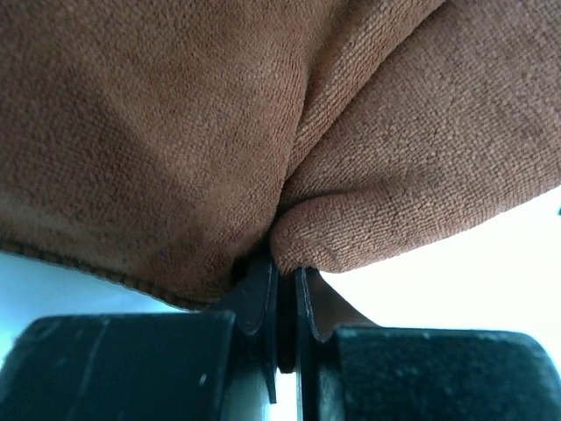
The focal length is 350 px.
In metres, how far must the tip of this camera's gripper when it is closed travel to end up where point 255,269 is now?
0.034

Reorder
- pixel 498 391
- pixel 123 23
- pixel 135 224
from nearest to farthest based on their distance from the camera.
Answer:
1. pixel 498 391
2. pixel 123 23
3. pixel 135 224

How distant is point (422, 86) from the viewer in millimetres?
115

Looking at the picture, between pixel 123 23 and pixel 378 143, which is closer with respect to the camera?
pixel 123 23

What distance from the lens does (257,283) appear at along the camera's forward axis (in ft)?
0.335

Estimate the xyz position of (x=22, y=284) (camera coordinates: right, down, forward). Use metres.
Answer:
(-0.078, 0.020, 0.100)

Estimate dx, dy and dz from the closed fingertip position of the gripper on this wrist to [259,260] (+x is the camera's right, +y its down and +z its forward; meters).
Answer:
(-0.009, -0.002, -0.024)

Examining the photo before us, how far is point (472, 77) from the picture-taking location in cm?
11.2

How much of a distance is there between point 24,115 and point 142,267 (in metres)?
0.054

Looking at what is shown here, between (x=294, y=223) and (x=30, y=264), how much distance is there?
0.081m

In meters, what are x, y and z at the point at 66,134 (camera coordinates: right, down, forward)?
(-0.054, -0.020, 0.083)

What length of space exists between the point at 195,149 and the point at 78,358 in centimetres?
7.8

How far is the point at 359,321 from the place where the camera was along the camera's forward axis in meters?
0.077

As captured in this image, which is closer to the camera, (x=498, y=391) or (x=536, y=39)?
(x=498, y=391)

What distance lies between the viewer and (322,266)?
0.400 feet

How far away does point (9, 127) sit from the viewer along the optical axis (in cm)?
7.7

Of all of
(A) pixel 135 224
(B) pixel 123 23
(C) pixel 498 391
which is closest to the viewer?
(C) pixel 498 391

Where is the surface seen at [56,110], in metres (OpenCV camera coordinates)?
(-0.054, -0.025, 0.079)

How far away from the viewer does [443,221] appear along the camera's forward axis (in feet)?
0.393

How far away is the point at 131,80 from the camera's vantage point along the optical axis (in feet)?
0.282

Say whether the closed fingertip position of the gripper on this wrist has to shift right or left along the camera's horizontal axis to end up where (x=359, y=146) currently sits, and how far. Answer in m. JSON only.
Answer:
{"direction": "right", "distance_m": 0.026}

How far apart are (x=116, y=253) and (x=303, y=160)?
0.069 meters

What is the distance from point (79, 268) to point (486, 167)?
0.133 m

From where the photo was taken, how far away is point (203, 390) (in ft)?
0.103
